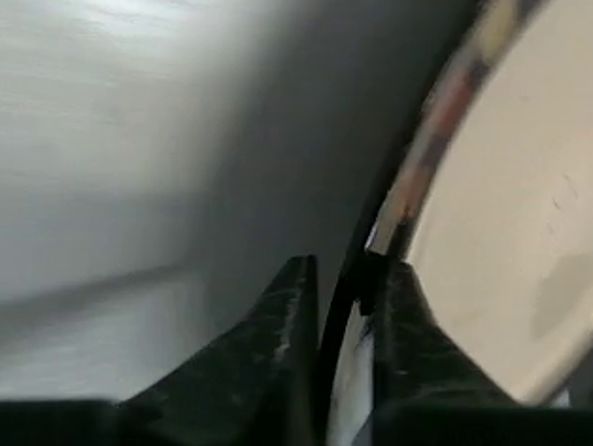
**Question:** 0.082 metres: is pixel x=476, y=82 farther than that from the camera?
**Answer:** Yep.

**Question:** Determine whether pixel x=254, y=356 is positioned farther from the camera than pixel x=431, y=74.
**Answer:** Nope.

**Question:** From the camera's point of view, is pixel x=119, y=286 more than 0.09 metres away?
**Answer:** Yep.

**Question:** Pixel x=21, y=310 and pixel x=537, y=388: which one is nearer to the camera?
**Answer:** Pixel x=21, y=310.

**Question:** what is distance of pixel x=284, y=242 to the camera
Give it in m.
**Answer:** 0.167 metres.

